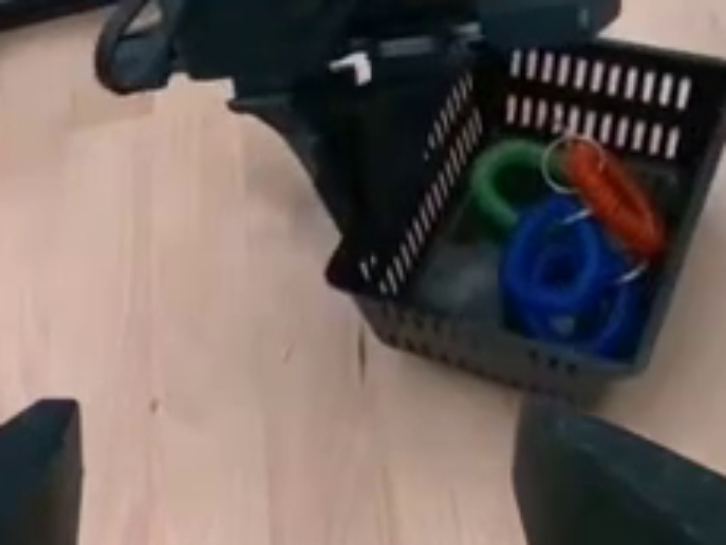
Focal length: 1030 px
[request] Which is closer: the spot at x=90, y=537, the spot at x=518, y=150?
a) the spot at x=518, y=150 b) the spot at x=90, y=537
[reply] b)
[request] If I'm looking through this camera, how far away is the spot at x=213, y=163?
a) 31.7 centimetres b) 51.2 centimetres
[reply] b)
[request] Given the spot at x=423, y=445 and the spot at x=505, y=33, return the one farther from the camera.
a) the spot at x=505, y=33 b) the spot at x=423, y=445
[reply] b)
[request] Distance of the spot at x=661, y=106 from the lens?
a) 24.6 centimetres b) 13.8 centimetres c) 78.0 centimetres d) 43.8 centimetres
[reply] d)
